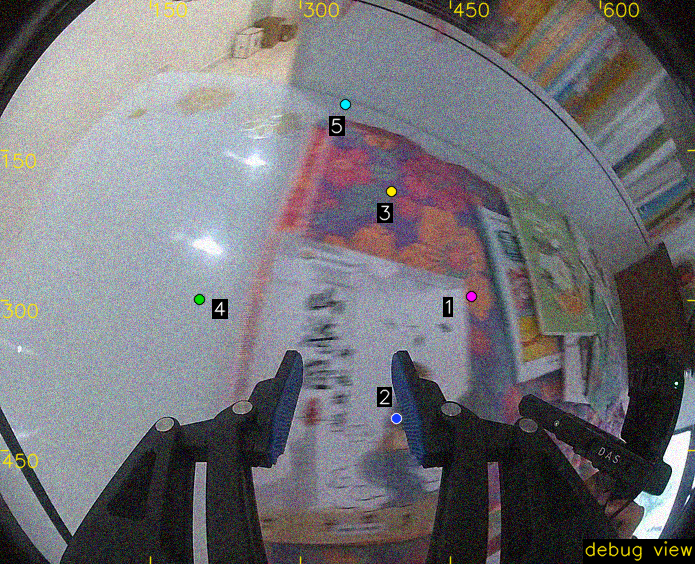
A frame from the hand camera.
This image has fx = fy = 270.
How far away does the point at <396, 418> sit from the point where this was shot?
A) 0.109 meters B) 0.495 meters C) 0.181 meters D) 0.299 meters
C

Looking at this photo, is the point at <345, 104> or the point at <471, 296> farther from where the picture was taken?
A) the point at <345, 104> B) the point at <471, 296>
A

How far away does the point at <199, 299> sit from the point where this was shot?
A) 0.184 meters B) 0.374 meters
A

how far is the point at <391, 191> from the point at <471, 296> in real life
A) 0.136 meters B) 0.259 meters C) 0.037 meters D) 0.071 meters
A

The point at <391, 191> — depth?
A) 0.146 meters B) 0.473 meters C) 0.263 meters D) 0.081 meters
C

